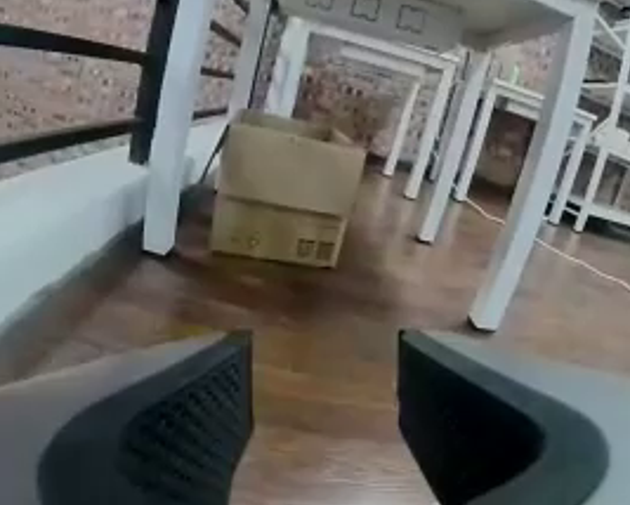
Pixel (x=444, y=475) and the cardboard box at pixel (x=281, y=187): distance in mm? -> 669
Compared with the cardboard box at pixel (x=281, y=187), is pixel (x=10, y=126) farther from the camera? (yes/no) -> Yes
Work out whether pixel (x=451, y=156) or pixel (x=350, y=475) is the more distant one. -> pixel (x=451, y=156)
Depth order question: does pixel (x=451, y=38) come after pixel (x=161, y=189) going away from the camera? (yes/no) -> Yes
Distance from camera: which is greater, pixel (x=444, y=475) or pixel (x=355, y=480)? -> pixel (x=355, y=480)
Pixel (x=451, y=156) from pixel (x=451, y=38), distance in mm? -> 373
